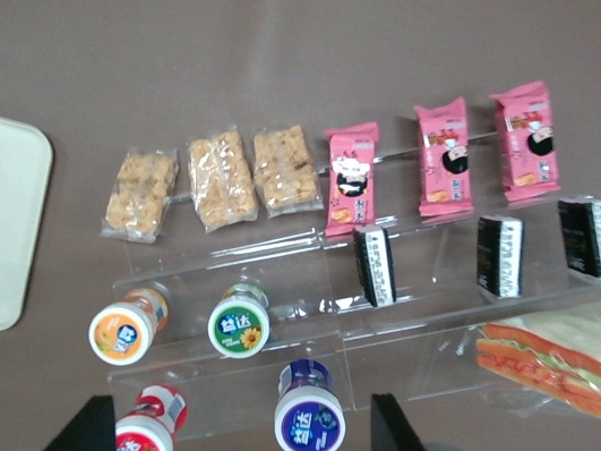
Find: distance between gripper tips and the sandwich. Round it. ~11 inches
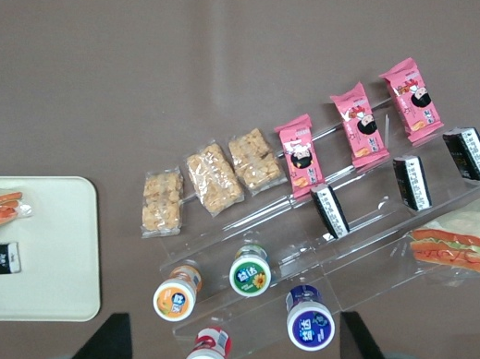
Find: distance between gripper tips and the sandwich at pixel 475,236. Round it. ~13 inches
